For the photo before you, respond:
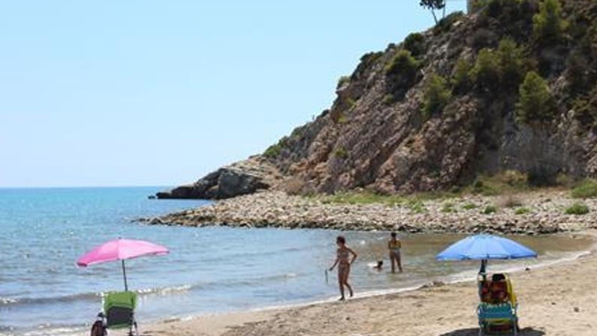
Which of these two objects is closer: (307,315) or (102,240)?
(307,315)

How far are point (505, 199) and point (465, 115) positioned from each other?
14858mm

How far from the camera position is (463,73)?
65.2 meters

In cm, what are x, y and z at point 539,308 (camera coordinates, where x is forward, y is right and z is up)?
(1519, 458, -268)

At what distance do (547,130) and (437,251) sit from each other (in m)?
28.1

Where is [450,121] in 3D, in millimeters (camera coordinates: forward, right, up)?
(63243, 12049, 3711)

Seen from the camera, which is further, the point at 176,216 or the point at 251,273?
the point at 176,216

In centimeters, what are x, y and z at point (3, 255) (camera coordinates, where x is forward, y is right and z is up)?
(4623, -1714, -506)

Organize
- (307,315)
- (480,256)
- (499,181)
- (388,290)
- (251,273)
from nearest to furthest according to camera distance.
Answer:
(480,256)
(307,315)
(388,290)
(251,273)
(499,181)

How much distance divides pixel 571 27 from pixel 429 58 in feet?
44.3

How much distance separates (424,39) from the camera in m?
76.9

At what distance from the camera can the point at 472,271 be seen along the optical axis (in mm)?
26126

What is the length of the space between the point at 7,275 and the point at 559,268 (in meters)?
22.9

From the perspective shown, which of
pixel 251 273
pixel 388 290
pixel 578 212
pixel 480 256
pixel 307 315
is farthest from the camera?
pixel 578 212

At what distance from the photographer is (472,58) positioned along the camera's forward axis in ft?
224

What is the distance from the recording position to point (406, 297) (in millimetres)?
19391

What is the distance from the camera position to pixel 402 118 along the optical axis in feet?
225

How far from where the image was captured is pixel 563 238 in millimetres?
35083

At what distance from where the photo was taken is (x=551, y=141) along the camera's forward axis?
57832mm

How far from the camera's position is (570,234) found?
36337 millimetres

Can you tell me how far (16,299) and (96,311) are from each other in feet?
14.3

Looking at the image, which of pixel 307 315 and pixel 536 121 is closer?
pixel 307 315

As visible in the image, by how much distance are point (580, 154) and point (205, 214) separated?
29783 mm
